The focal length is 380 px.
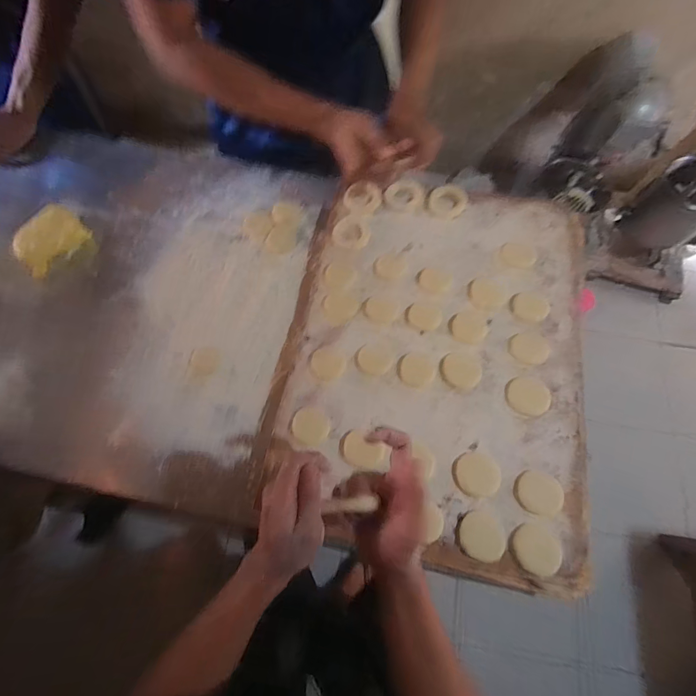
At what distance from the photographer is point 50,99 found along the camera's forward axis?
756mm

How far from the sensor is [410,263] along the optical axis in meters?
0.63

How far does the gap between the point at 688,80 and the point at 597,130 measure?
51.7 cm

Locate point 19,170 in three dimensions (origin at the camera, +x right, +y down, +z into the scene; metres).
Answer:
(-0.640, -0.347, 0.734)

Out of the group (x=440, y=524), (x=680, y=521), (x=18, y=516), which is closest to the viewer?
(x=440, y=524)

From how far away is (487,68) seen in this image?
1.46 meters

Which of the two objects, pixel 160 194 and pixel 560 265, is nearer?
pixel 560 265

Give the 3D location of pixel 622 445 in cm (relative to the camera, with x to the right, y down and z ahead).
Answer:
(121.9, 43.3, 167.3)

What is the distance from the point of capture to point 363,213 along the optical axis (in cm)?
66.8

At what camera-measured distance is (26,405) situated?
569 mm

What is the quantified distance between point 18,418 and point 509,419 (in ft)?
2.35

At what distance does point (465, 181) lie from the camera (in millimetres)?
1931

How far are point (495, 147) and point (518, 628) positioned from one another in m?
1.96

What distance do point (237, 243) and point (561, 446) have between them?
60.5 centimetres

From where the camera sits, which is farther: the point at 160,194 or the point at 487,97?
the point at 487,97

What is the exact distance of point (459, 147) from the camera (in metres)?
1.67

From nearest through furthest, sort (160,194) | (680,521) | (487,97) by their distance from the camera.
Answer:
(160,194), (680,521), (487,97)

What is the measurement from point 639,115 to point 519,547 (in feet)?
4.37

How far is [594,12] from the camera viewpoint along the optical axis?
128.7 centimetres

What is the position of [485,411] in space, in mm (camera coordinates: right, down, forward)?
(195, 90, 532)

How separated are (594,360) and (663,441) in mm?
495

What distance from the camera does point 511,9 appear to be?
51.66 inches
